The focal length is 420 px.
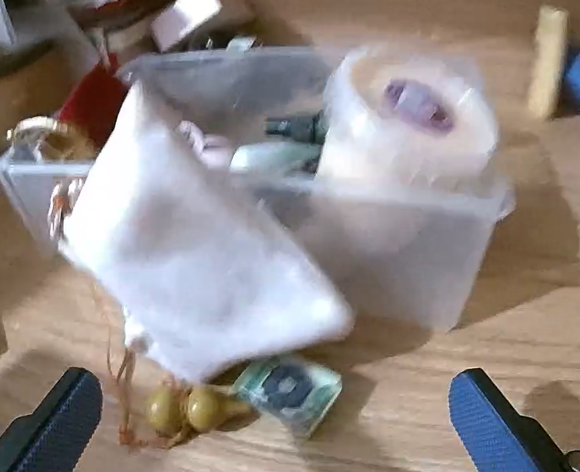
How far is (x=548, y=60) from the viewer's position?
0.928ft

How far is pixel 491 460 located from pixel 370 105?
0.11 m

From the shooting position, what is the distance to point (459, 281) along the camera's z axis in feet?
0.51

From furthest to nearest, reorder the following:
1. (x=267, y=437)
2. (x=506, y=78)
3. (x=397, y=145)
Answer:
(x=506, y=78) → (x=267, y=437) → (x=397, y=145)

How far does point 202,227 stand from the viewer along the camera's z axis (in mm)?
132

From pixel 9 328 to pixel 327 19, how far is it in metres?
0.37

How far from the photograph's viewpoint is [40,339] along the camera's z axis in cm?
19.6

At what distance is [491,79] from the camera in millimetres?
359

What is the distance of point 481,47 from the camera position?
342 mm

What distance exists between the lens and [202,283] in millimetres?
140

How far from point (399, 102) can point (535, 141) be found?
22.3 cm

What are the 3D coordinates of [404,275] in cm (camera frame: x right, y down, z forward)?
(4.6, 1.5, 16.2)

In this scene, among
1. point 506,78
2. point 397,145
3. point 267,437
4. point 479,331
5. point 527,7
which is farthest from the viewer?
point 506,78

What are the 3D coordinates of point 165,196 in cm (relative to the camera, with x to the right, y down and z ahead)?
(-3.8, -1.2, 12.6)

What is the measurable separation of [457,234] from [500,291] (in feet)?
0.24

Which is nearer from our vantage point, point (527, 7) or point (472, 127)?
point (472, 127)

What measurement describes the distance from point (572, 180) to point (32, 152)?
0.36 m

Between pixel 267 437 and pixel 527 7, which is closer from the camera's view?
pixel 267 437

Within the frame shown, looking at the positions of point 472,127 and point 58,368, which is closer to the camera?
point 472,127

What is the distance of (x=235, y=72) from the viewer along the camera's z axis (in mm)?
289

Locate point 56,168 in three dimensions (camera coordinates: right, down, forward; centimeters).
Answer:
(-11.4, -3.5, 18.1)

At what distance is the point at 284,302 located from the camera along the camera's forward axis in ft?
0.47

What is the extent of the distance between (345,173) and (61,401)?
0.12 meters
